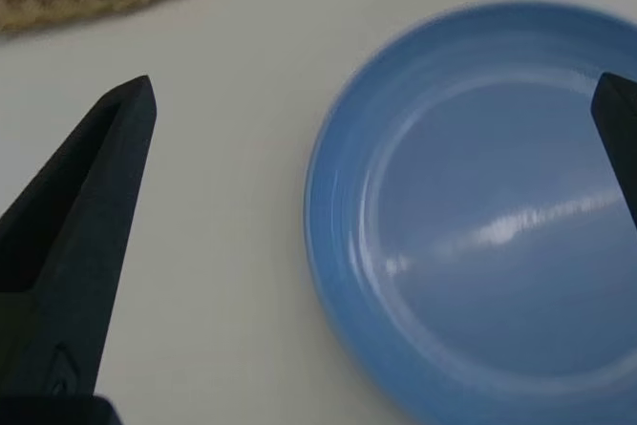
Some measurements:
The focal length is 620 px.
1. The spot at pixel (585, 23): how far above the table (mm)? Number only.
25
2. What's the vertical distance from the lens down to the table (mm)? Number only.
285
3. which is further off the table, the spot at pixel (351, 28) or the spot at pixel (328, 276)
spot at pixel (328, 276)
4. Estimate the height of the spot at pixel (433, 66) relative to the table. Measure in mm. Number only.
16
